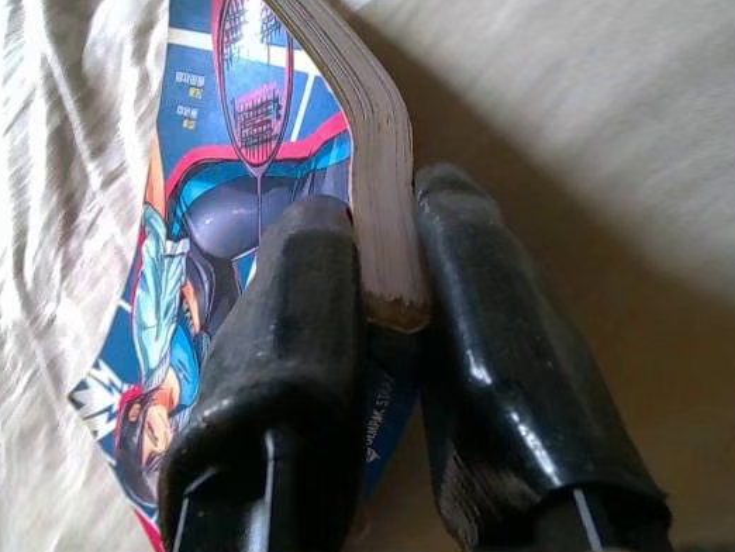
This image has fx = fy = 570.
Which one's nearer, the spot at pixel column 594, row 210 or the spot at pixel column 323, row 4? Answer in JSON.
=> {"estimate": "spot at pixel column 594, row 210"}
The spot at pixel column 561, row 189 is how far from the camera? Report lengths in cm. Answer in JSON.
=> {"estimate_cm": 10.0}
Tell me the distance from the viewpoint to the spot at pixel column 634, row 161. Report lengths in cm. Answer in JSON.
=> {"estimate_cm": 9.1}
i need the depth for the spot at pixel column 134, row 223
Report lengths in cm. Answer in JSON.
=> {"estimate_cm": 21.8}
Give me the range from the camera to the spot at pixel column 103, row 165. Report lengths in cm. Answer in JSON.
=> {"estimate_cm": 23.7}
